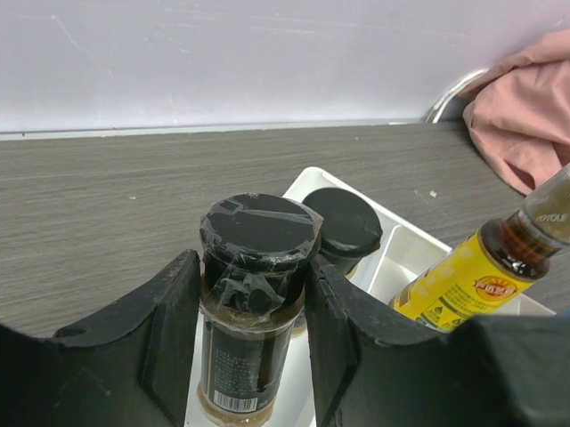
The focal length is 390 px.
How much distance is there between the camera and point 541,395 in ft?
0.106

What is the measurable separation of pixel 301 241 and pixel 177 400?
0.058 meters

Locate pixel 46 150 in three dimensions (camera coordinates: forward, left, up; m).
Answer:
(0.288, 0.187, 0.049)

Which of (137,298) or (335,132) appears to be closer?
(137,298)

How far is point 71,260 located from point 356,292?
0.208 m

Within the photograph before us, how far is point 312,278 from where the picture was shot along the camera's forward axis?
0.122 m

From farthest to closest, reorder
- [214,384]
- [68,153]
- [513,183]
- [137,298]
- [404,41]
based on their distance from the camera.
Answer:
[513,183] > [404,41] > [68,153] > [214,384] > [137,298]

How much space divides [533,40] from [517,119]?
124 millimetres

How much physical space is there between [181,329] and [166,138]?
10.17 inches

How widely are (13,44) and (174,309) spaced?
0.902 ft

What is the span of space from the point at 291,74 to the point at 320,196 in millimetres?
233

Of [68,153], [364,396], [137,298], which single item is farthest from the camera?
[68,153]

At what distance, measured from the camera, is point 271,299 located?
122 mm

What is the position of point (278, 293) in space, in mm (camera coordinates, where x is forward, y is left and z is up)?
(122, 2, -25)

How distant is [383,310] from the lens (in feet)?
0.297

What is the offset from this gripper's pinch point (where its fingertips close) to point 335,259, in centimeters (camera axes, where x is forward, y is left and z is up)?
(2.9, -3.6, -0.2)

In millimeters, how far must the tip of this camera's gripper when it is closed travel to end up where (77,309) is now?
139

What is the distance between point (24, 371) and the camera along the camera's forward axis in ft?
0.130

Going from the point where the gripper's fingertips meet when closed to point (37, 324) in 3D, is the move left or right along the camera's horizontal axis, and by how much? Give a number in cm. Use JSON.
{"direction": "left", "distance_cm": 12.8}

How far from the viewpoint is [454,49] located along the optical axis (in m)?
0.447

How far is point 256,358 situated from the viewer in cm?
14.0

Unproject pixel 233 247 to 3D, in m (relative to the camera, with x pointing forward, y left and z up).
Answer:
(0.115, 0.016, -0.010)

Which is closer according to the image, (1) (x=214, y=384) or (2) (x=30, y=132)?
(1) (x=214, y=384)

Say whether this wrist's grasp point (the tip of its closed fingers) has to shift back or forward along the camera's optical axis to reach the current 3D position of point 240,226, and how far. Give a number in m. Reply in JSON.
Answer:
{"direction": "back", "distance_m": 0.024}

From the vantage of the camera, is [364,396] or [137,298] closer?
[364,396]

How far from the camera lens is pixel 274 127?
0.411 meters

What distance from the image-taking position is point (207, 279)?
12.6cm
